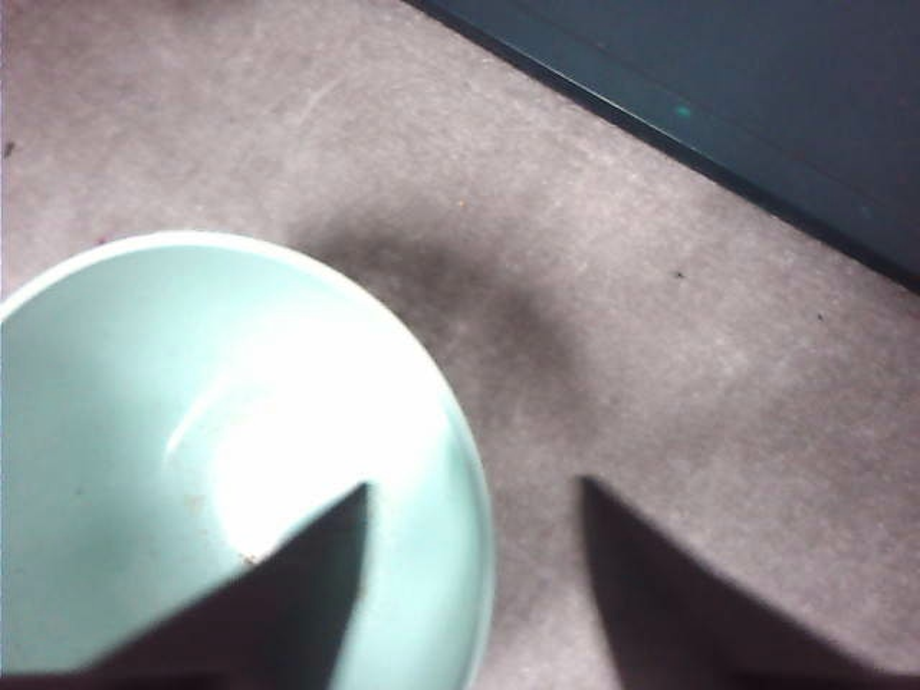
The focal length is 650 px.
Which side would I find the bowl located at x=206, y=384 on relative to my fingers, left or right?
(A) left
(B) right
A
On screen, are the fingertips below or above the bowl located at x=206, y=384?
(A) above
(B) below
B
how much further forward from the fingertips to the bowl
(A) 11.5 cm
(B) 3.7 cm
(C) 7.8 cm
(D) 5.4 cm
D
